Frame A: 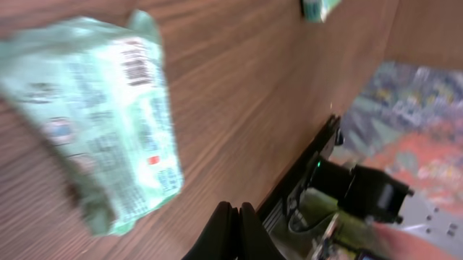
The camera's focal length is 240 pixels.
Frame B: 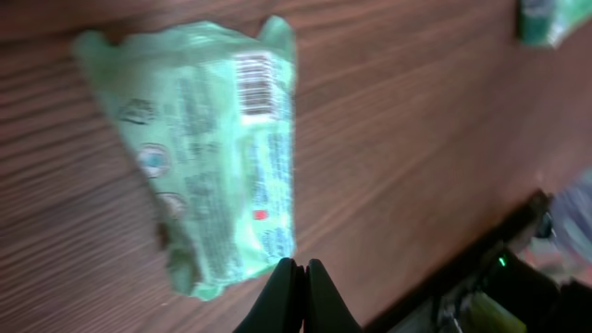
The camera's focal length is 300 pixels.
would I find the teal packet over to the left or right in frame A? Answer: left
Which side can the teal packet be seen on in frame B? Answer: right
